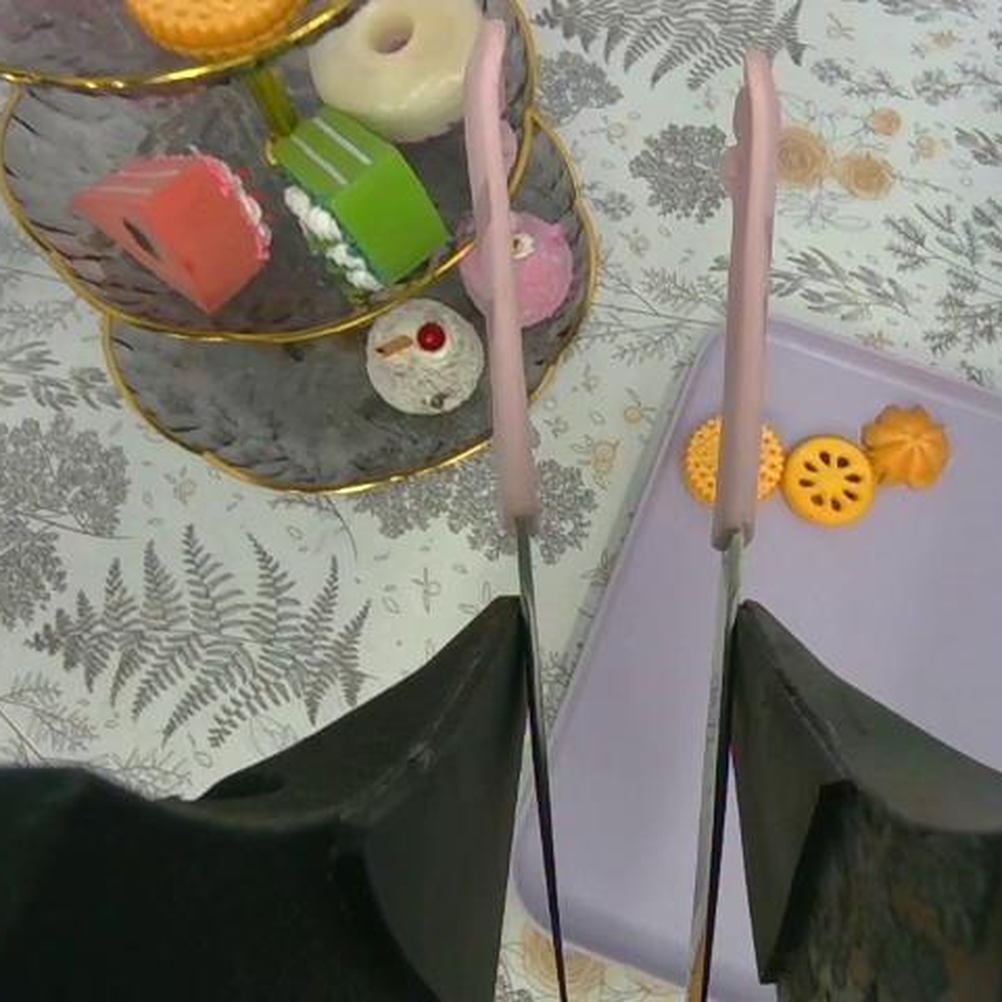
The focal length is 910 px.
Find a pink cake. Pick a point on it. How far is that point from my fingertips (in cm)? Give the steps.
Where the fingertips would meet: at (627, 622), depth ~ 14.9 cm
Pink cake: at (172, 207), depth ~ 30.0 cm
Ahead = object depth - fingertip depth = 30.0 - 14.9 = 15.1 cm
Right of the fingertips ~ -15.3 cm
Down from the fingertips ~ -12.0 cm
Straight-line distance = sqrt(ahead**2 + right**2 + down**2) = sqrt(15.1**2 + (-15.3)**2 + (-12.0)**2) = 24.6 cm
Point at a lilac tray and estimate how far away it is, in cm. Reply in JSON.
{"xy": [940, 595], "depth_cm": 42.8}
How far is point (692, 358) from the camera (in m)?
0.460
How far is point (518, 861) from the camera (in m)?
0.392
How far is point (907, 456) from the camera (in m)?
0.434
